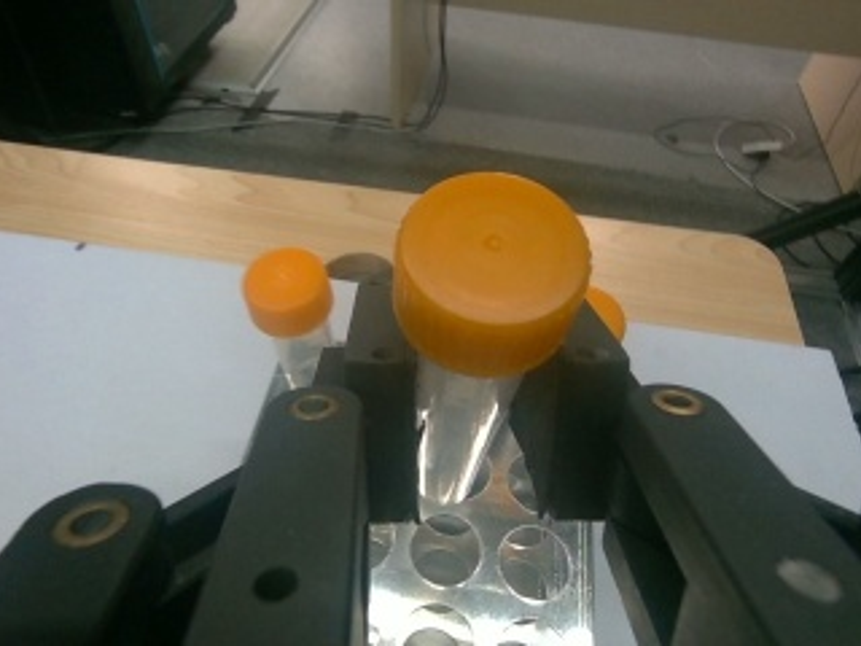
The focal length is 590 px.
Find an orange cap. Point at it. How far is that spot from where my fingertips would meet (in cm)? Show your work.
Where the fingertips would meet: at (465, 357), depth ≈ 11.2 cm
Orange cap: at (286, 289), depth ≈ 13.8 cm
Ahead = object depth - fingertip depth = 13.8 - 11.2 = 2.6 cm
Right of the fingertips ≈ -4.0 cm
Down from the fingertips ≈ -1.4 cm
Distance = √(ahead² + right² + down²) = √(2.6² + (-4.0)² + (-1.4)²) = 5.0 cm
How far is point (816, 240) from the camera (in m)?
1.366
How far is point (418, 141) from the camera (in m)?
1.556
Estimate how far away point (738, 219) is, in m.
1.410
